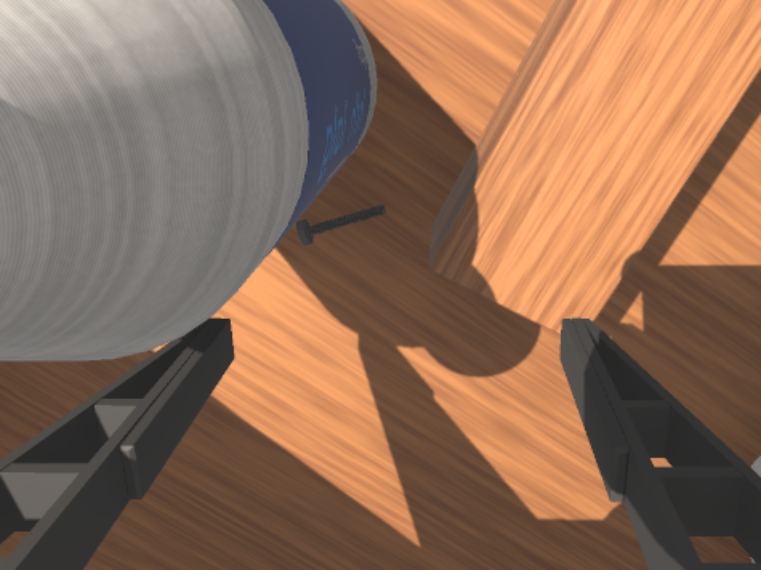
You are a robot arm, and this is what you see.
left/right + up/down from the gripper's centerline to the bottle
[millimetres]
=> 18mm left; 50mm up.
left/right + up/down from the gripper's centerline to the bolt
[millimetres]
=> 27mm left; 5mm up.
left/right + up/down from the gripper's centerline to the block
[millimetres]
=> 51mm right; 55mm up.
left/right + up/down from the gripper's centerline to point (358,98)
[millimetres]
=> 9mm left; 45mm up.
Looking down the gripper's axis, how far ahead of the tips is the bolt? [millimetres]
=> 53mm.
